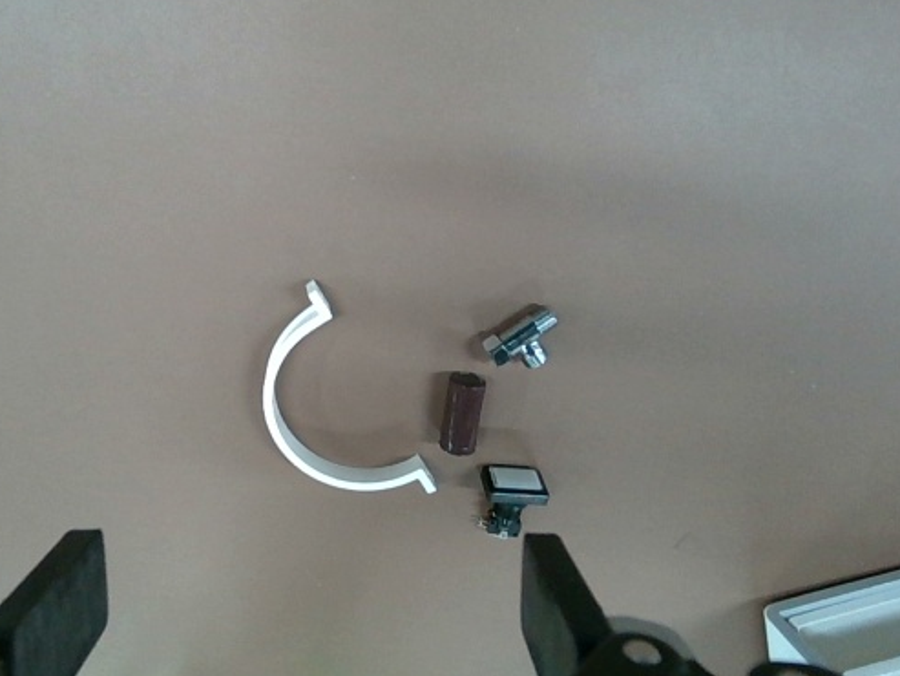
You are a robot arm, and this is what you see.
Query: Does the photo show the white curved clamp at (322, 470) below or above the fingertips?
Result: above
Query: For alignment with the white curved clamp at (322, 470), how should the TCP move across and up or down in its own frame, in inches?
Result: left 0.8 in and down 4.2 in
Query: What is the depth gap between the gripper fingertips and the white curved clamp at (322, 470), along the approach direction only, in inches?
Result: 15.7 in
